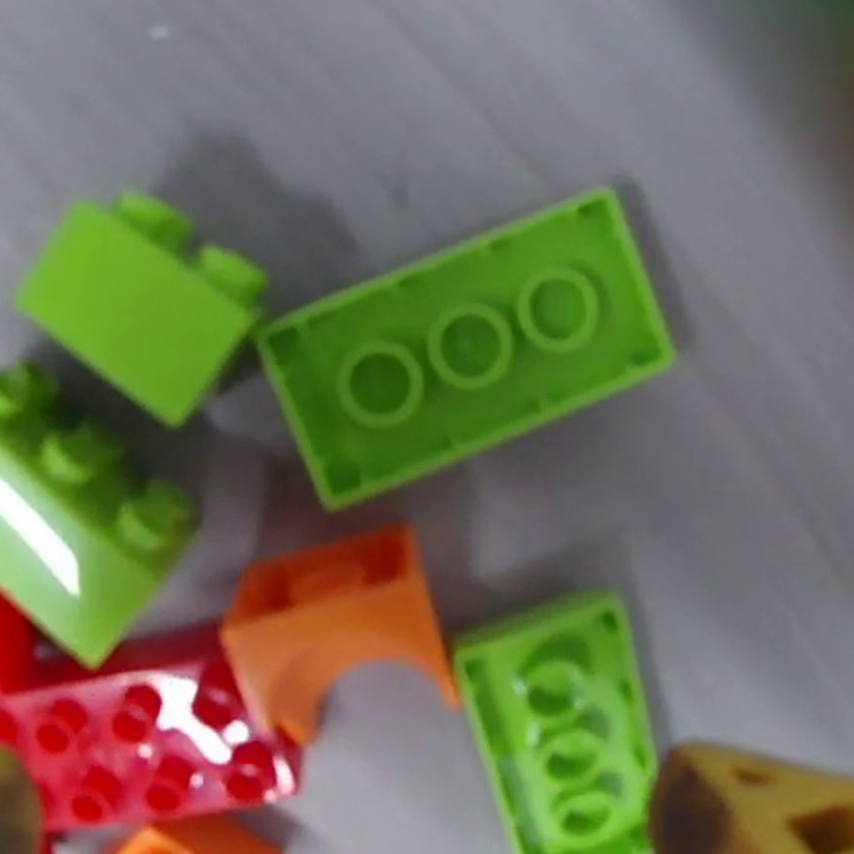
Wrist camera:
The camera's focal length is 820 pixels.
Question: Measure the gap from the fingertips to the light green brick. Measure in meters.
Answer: about 0.065 m

